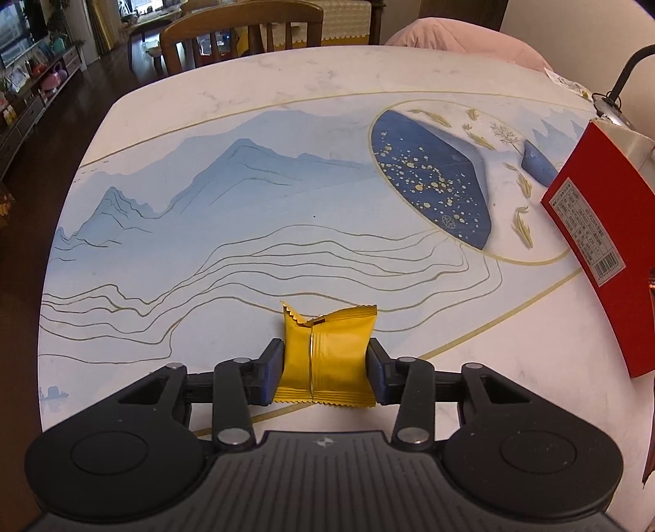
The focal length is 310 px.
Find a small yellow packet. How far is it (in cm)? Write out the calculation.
Location: (324, 348)
Edges: (324, 403), (326, 314)
Apparent span = sqrt((326 - 324)**2 + (403 - 314)**2) = 89 px
Actual span ~ 4.5 cm
Distance = focal length * actual span / apparent span = 310 * 4.5 / 89 = 15.7 cm
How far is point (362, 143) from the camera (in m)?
0.269
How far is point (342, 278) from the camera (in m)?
0.196
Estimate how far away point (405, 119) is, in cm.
29.7
